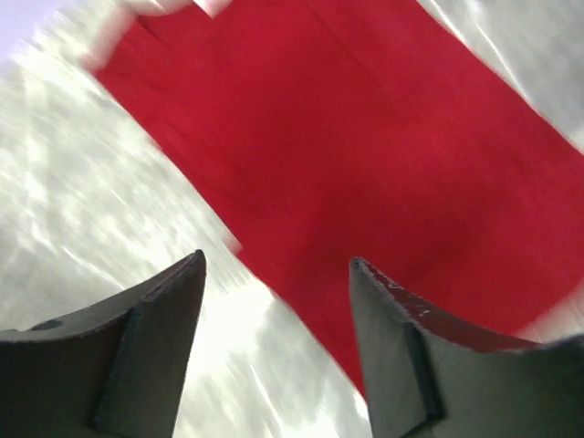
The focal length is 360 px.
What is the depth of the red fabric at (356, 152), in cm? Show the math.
Actual size ≈ 25.4 cm
Opposite edges: (241, 258), (467, 51)
Size in pixels = sqrt((467 - 241)^2 + (258 - 51)^2) = 306 px
Distance = focal length * actual size / size in pixels = 360 * 25.4 / 306 = 29.9 cm
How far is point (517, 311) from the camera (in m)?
0.27
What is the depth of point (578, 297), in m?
0.27
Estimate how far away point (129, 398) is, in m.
0.08
